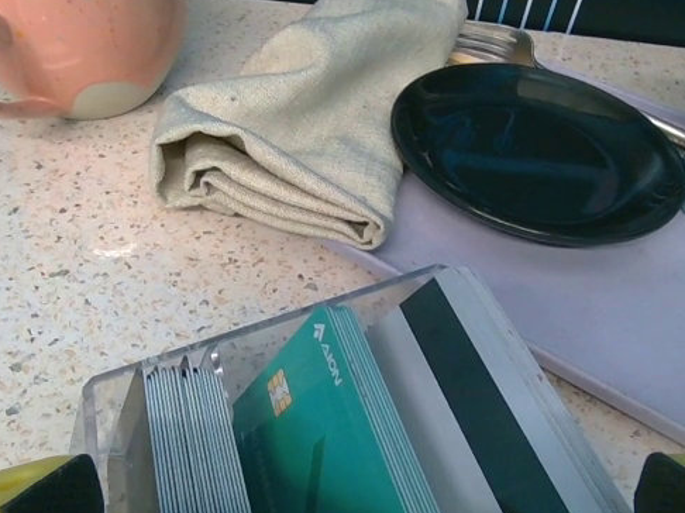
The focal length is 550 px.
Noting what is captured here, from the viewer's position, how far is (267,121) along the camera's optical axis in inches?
10.00

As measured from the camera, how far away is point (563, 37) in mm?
420

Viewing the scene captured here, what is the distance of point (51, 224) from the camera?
0.798ft

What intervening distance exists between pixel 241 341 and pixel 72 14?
7.01 inches

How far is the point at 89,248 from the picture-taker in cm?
23.5

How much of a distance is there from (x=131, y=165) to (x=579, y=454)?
240 mm

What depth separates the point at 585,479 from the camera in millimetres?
108

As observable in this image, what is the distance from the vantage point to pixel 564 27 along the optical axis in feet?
1.403

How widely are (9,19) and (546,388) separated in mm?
246

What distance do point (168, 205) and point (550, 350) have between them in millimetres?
173

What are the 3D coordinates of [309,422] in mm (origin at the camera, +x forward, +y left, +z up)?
(130, 8, -39)

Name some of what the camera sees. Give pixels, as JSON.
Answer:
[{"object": "clear box", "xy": [99, 408]}]

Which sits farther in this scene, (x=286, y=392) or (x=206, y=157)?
(x=206, y=157)

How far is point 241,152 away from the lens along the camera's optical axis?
0.221 meters

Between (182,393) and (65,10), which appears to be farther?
(65,10)

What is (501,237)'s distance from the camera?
0.829 feet

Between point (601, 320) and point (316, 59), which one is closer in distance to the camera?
point (601, 320)

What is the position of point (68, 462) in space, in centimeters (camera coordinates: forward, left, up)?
(8.6, 4.3, -3.2)
